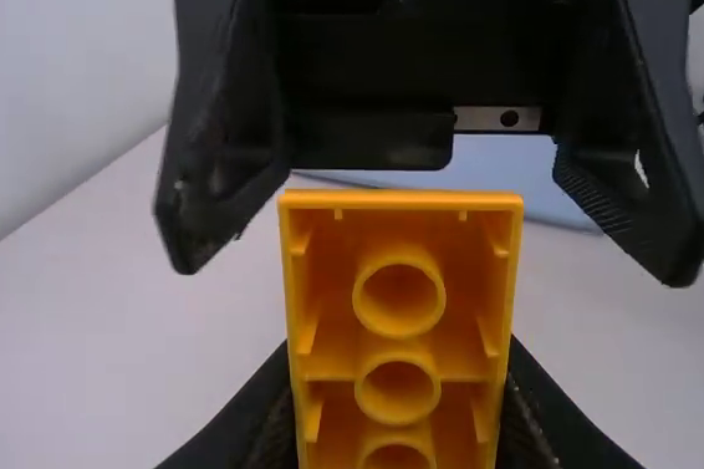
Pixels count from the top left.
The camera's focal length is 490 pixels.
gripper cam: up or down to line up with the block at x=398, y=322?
Up
